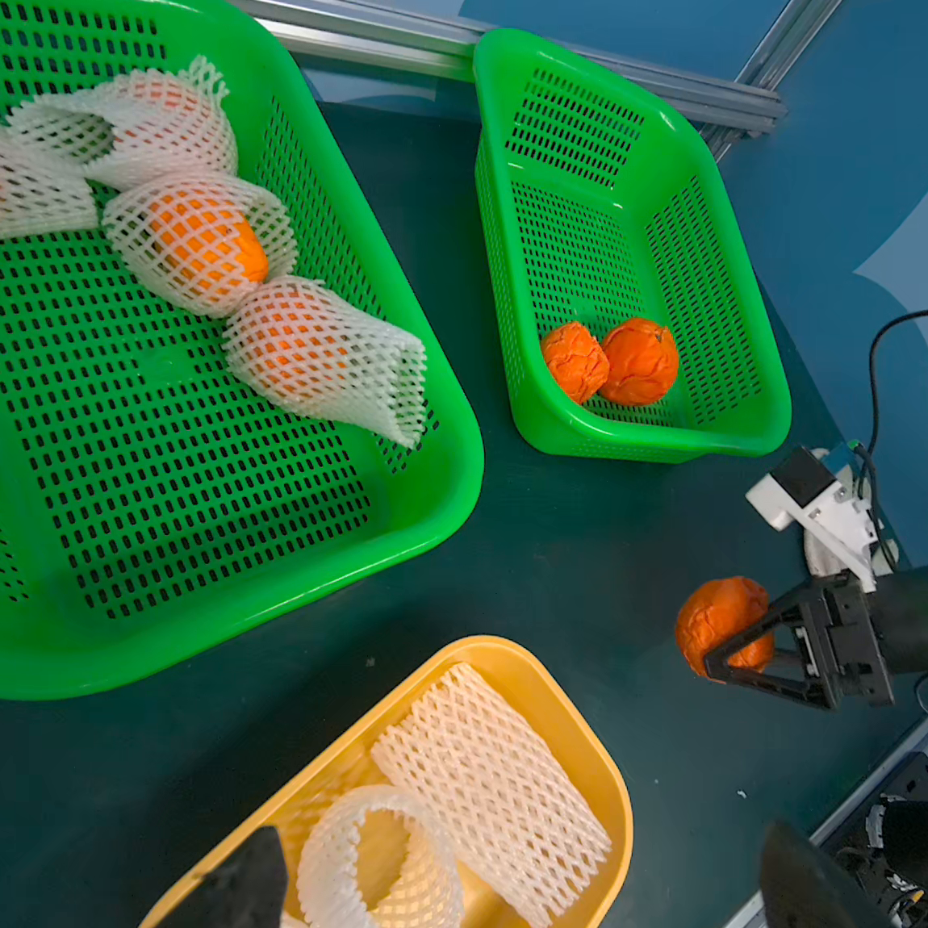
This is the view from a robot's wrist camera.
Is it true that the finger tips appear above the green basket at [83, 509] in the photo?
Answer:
no
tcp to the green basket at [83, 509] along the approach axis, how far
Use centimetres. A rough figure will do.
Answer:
21
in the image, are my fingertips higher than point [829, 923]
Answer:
yes
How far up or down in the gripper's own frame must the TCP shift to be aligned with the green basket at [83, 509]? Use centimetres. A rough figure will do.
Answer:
5 down
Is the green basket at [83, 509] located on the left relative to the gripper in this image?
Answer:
yes
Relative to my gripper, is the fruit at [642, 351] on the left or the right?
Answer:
right
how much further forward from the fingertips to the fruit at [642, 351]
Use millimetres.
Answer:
405
